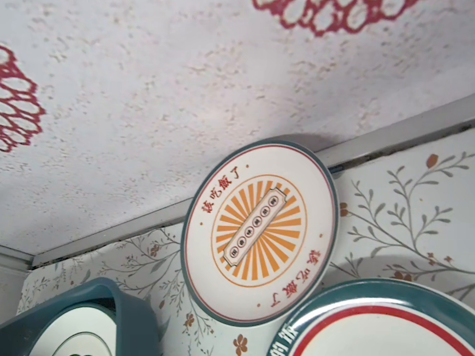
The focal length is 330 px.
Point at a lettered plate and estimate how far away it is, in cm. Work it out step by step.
Position in the image: (257, 239)
Edge pixels: (229, 323), (289, 143)
Size in the image = sqrt((289 - 229)^2 + (323 - 143)^2) = 190 px
True size: about 17.5 cm
Depth = focal length * true size / size in the image = 330 * 17.5 / 190 = 30.4 cm
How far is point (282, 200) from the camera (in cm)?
33.2
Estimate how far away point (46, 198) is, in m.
0.48
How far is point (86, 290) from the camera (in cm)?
37.6
